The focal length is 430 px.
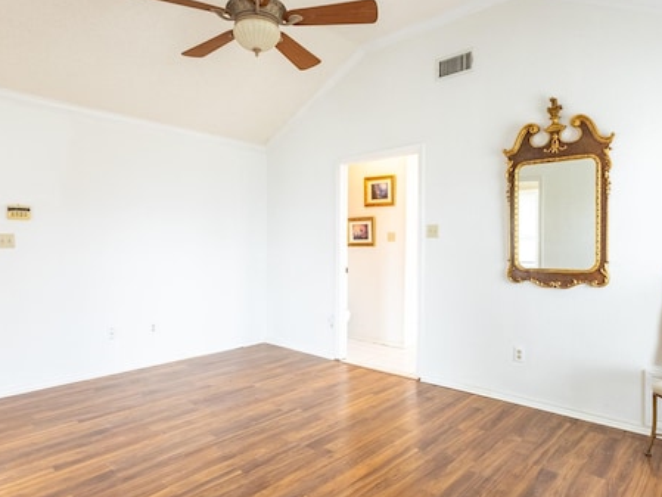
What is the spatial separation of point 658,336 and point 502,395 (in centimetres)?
118

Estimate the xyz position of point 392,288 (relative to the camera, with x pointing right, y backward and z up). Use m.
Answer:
(0.77, -5.40, -0.50)

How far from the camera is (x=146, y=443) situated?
2.76m

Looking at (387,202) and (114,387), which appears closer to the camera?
(114,387)

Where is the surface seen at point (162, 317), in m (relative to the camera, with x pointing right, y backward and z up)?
(-1.78, -4.56, -0.73)

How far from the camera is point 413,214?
17.0ft

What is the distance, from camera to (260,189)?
5465 mm

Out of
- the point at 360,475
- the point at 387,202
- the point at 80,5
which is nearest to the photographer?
the point at 360,475

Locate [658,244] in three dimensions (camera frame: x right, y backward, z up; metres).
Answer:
(2.14, -2.87, 0.03)

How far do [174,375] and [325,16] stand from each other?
337 centimetres

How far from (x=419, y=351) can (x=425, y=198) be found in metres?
1.41

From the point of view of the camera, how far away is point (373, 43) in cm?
433

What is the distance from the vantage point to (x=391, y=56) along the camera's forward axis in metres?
4.21

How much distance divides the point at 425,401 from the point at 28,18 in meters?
4.05

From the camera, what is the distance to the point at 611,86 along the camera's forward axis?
3010mm

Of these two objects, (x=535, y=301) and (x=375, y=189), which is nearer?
(x=535, y=301)

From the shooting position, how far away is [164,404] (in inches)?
134

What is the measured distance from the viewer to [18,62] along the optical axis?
328 centimetres

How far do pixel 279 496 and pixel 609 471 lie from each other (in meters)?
1.84

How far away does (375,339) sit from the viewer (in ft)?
18.1

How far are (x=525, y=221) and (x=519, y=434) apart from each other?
1542 mm

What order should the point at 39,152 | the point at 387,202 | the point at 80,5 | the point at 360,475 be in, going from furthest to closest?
the point at 387,202, the point at 39,152, the point at 80,5, the point at 360,475

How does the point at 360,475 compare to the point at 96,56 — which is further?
the point at 96,56
